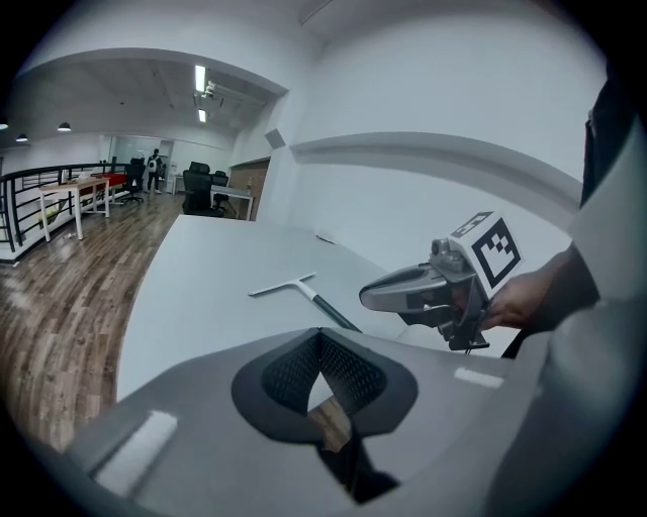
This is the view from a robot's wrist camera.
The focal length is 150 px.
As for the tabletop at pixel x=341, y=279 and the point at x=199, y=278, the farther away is the tabletop at pixel x=341, y=279.
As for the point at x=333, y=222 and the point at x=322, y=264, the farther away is the point at x=333, y=222.
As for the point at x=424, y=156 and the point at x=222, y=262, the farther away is the point at x=424, y=156.
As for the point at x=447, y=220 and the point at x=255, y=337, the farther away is the point at x=447, y=220.
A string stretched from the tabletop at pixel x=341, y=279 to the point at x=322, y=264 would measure twelve centimetres.
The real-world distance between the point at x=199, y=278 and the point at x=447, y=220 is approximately one hundred one centimetres.
